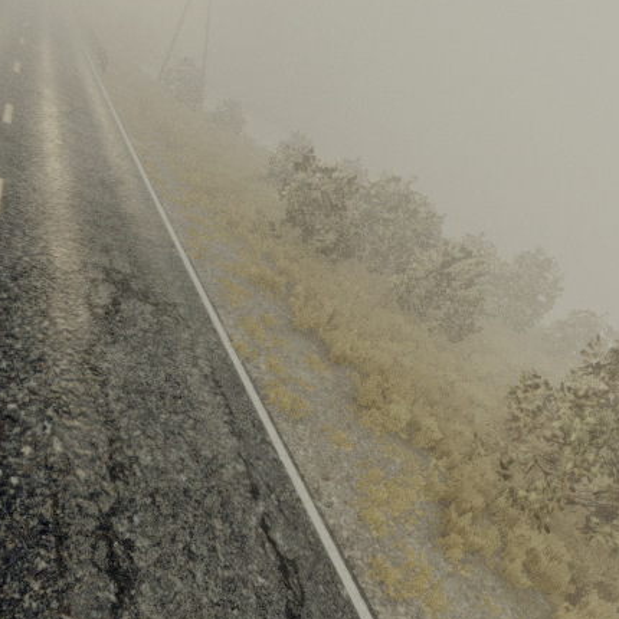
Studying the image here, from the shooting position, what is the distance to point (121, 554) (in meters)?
3.86

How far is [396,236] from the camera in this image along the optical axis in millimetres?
16837

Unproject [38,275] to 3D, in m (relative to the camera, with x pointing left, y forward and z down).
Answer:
(4.08, 6.87, -0.49)

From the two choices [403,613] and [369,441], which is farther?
[369,441]

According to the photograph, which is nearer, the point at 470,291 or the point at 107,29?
the point at 470,291

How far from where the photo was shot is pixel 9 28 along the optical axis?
2492 centimetres

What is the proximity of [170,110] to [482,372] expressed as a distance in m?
23.5

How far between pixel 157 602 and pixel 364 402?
548 cm

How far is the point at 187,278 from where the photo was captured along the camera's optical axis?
31.3 feet

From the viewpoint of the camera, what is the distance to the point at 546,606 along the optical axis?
21.2 feet

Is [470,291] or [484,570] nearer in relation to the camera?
[484,570]

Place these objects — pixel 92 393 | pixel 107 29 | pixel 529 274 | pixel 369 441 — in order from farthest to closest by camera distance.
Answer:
pixel 107 29, pixel 529 274, pixel 369 441, pixel 92 393

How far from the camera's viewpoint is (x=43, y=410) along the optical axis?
4.78 meters

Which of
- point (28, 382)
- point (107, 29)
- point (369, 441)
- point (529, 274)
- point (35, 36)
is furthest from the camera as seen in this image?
point (107, 29)

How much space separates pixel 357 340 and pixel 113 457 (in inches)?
273

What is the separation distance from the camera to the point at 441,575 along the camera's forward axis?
592cm

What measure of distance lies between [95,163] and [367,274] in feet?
30.6

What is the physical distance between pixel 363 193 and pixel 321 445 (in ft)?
48.7

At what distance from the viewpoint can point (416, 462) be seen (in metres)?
8.02

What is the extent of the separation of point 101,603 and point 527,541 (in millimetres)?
6413

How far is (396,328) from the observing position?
12.9 meters

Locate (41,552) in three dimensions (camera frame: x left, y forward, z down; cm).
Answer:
(218, 356, 197)
